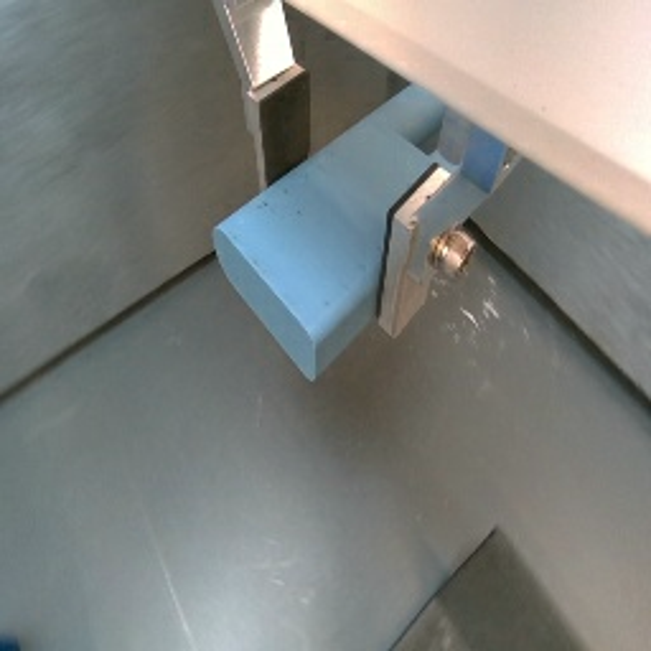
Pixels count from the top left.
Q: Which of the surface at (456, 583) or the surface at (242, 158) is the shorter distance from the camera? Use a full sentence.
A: Measured from the camera, the closer of the surface at (456, 583) and the surface at (242, 158) is the surface at (456, 583).
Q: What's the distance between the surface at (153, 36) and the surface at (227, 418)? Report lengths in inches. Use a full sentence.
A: Measured point to point, the surface at (153, 36) and the surface at (227, 418) are 7.1 inches apart.
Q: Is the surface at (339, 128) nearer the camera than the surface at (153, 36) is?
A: No
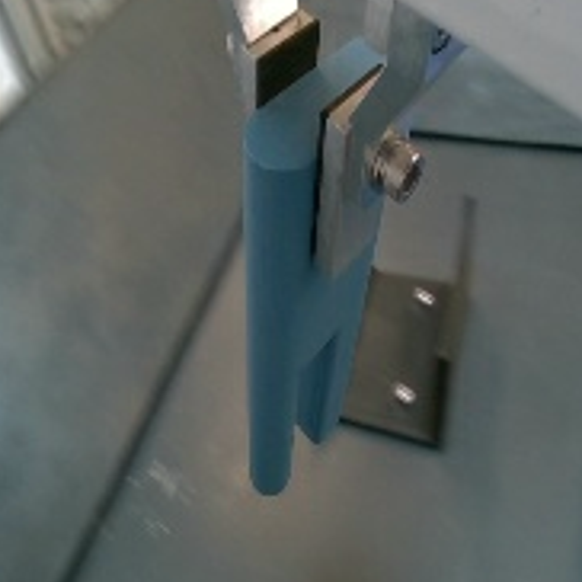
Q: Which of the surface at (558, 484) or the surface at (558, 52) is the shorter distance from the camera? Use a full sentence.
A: Measured from the camera, the closer of the surface at (558, 484) and the surface at (558, 52) is the surface at (558, 52).
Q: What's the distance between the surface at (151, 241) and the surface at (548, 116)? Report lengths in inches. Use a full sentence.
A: Measured point to point, the surface at (151, 241) and the surface at (548, 116) are 15.6 inches apart.
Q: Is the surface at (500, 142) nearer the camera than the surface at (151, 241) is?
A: No
